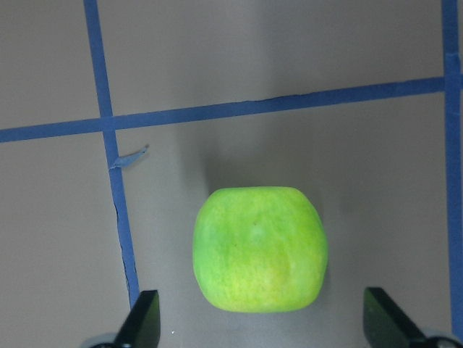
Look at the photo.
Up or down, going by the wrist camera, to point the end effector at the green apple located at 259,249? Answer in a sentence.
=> As shown by the wrist cam, the gripper reaches the green apple located at 259,249 in aim by moving up.
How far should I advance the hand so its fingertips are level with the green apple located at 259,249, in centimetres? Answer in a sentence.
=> Moving straight along its axis, the tool tip reaches the level of the green apple located at 259,249 after 1.6 centimetres.
